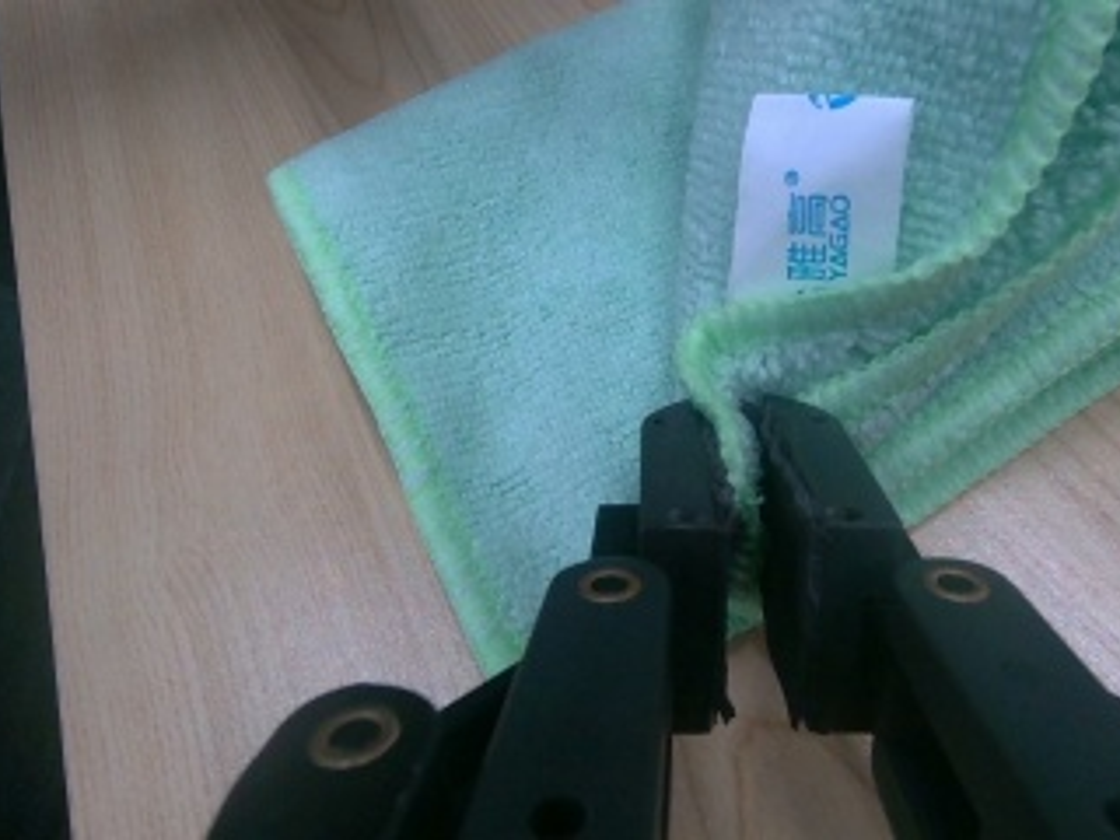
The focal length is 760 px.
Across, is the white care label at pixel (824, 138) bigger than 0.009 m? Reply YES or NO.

YES.

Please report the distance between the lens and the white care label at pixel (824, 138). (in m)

Its depth is about 0.089 m.

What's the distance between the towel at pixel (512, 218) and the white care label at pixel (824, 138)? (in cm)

Looks like 7.3 cm.

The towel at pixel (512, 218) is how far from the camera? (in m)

0.144 m or so.

